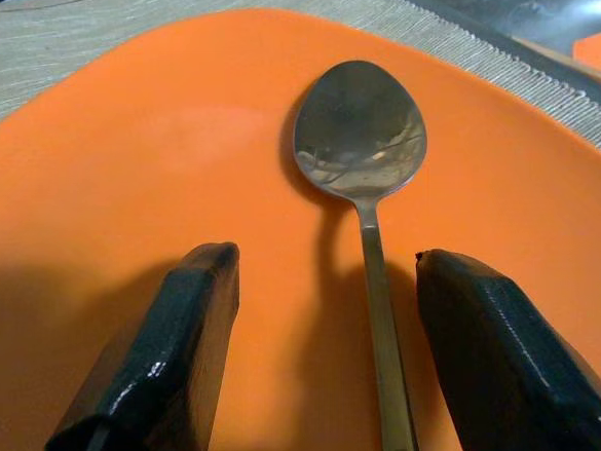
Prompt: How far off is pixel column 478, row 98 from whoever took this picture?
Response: 14.3 cm

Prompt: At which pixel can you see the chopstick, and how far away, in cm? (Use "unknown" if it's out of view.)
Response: unknown

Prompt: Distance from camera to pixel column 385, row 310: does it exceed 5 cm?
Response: Yes

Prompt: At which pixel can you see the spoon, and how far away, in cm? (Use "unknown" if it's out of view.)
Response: column 362, row 148, 12.8 cm

